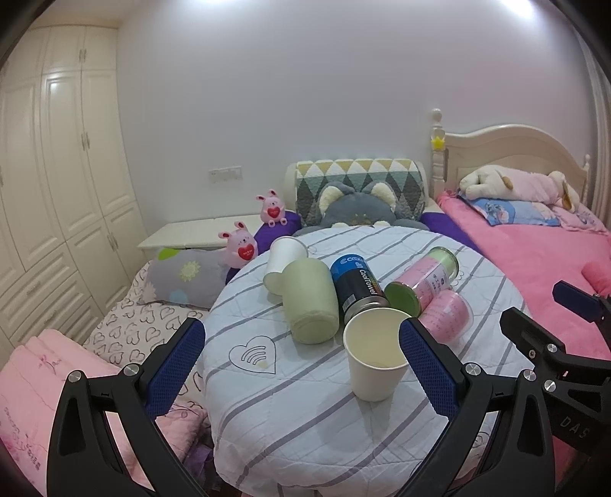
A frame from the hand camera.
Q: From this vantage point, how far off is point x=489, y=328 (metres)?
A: 0.241 metres.
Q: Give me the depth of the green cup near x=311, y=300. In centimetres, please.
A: 27.8 centimetres.
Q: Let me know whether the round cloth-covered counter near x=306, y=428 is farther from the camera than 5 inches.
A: Yes.
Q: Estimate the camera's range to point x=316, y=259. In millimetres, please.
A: 339 millimetres.
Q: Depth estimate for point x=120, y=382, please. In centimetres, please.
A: 5.3 centimetres.
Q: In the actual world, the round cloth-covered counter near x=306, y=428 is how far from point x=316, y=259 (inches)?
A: 8.9 inches.
